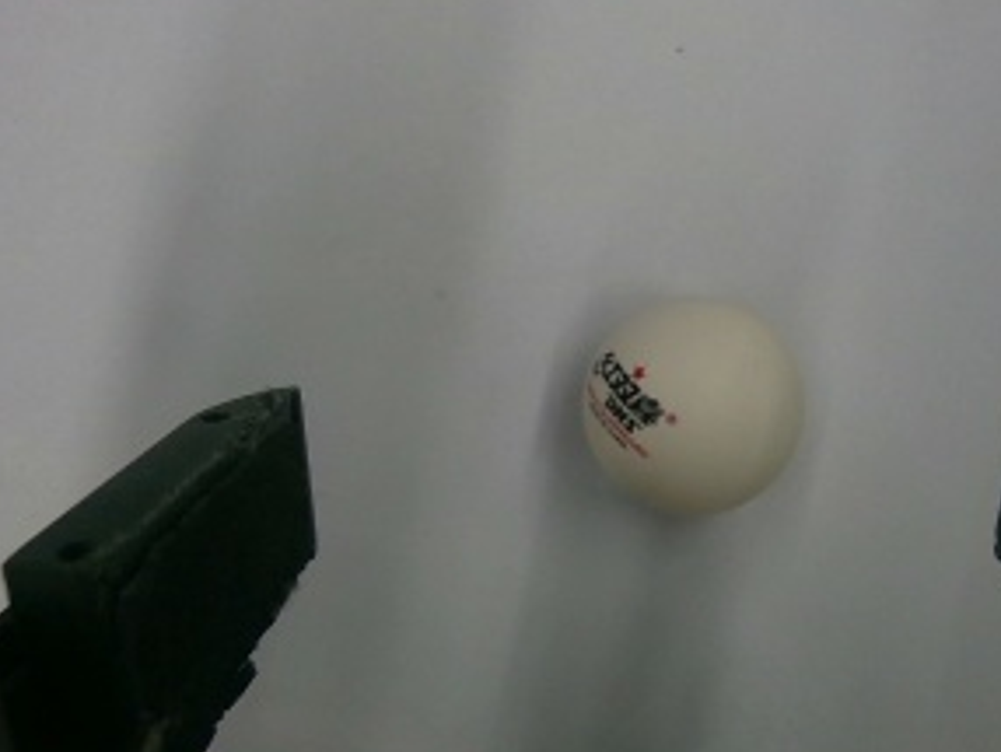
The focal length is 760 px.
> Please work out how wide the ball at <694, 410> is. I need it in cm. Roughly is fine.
approx. 4 cm
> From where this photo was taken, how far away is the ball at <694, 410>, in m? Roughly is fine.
approx. 0.12 m
